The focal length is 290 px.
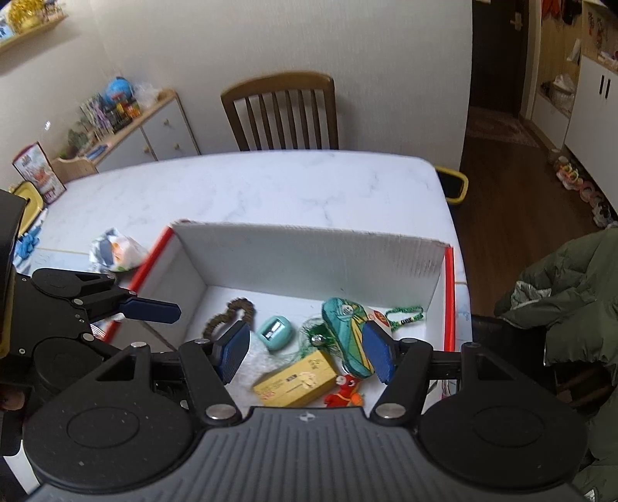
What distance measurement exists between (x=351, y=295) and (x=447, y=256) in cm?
11.8

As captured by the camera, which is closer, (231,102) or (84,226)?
(84,226)

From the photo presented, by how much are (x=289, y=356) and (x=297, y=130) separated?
1043 mm

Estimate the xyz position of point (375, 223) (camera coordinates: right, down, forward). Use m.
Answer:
(0.096, -0.048, 0.388)

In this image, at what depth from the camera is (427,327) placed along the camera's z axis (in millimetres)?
267

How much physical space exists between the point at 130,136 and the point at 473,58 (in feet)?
8.680

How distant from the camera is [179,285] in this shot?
0.307 meters

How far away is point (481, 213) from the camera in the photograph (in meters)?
1.357

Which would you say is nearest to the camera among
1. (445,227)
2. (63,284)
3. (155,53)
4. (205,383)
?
(205,383)

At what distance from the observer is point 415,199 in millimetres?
407

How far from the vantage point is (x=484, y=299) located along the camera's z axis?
104.8cm

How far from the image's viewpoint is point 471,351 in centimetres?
7.8

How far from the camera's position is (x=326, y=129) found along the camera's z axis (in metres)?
1.069

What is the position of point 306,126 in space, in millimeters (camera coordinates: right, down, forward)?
(3, -523, 1067)

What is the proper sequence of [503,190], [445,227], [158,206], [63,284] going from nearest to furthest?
1. [63,284]
2. [445,227]
3. [158,206]
4. [503,190]

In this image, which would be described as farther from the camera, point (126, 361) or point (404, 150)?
point (404, 150)

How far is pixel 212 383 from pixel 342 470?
4.1 centimetres

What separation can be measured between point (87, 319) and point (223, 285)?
0.216m

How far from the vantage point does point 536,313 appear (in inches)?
18.20

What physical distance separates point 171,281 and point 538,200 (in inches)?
77.30

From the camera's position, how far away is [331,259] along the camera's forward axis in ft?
0.871

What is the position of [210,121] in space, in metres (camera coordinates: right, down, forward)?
(-0.451, -0.649, 1.213)

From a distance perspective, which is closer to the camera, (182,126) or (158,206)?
(158,206)
